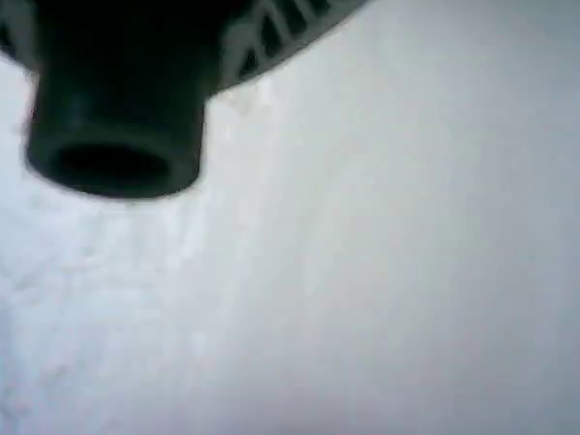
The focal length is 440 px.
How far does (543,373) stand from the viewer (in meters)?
0.242

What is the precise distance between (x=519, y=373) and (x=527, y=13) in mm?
182

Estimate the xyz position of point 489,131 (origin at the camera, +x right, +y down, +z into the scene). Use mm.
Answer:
(94, -41, 207)

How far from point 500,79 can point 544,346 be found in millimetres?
142

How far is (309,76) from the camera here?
0.198m

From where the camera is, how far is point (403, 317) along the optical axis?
0.760ft

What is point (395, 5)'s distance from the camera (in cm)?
19.1

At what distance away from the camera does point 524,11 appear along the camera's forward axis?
19.1cm

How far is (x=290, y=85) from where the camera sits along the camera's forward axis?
0.650ft

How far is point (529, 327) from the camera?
0.234 metres

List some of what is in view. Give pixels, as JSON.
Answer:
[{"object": "black sleeve", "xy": [115, 110]}]

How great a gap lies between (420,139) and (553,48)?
0.225 ft

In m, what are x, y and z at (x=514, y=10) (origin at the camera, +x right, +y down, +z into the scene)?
(0.098, -0.091, 0.191)

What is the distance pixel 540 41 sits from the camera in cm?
19.5

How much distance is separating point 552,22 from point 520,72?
0.024 meters
